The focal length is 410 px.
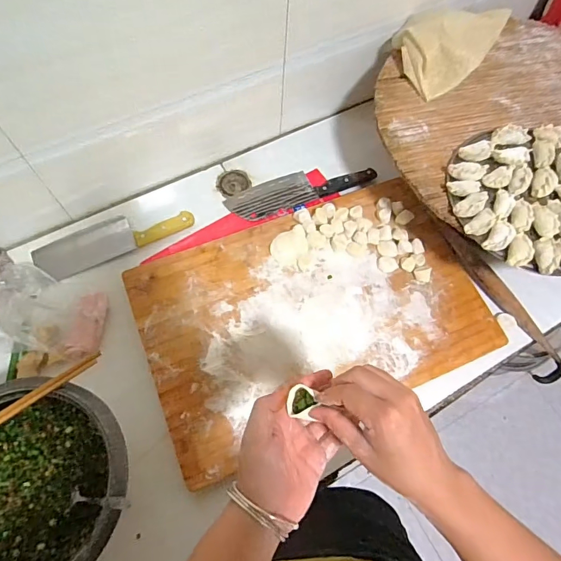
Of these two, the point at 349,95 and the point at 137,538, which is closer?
the point at 137,538

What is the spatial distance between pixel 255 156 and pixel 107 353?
48.0cm

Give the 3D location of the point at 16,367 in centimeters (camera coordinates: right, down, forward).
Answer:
(-42.5, 14.0, 65.7)

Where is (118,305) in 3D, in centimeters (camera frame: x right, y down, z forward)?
(-28.1, 4.4, 70.7)

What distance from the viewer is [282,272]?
2.367ft

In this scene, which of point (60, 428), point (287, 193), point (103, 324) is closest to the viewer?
point (60, 428)

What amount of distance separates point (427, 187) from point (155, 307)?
0.482 m

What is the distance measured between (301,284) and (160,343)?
25.6 centimetres

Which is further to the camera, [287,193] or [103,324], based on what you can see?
[287,193]

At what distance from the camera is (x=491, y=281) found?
29.14 inches

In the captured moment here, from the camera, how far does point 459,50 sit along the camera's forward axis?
2.261ft

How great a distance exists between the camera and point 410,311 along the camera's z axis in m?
0.702

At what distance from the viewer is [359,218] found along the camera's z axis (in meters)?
0.757

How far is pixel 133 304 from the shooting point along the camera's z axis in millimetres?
687

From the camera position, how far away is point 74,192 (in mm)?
734

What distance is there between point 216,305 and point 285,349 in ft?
0.451

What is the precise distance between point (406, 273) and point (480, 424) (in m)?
0.863

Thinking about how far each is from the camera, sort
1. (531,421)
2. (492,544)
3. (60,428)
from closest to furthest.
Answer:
(492,544) < (60,428) < (531,421)

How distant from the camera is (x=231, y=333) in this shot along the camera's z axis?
26.61 inches

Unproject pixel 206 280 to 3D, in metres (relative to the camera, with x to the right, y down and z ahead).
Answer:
(-0.128, 0.000, 0.708)

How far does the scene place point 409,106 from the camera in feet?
2.305

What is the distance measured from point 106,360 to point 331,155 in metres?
0.595

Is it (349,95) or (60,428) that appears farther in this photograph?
(349,95)
